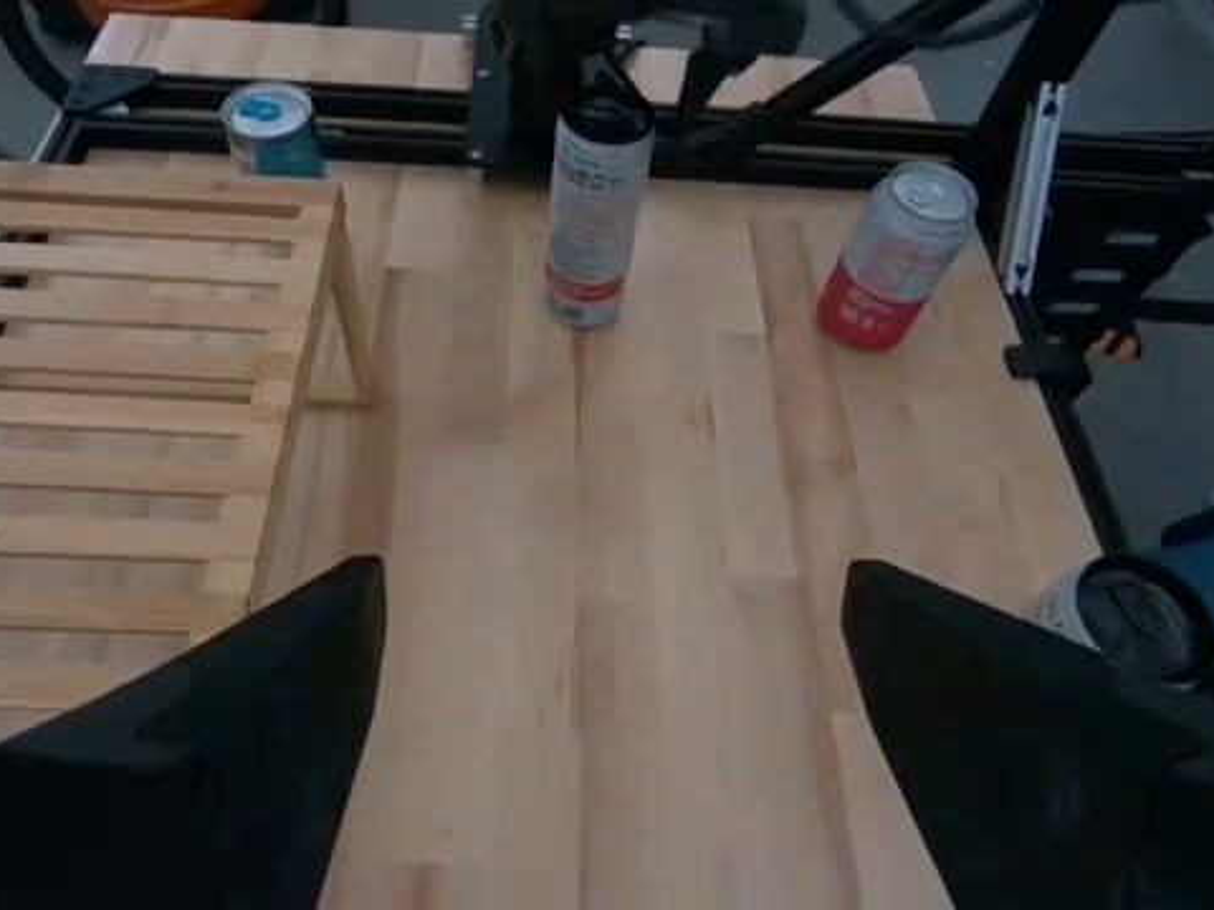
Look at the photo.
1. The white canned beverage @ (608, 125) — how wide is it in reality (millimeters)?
52 mm
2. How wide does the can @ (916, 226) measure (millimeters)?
61 mm
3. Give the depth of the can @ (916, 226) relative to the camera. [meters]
0.491 m
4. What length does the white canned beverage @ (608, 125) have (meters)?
0.155 m
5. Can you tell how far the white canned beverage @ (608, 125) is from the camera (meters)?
0.457 m
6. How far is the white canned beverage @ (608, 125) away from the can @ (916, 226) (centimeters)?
19.7 cm
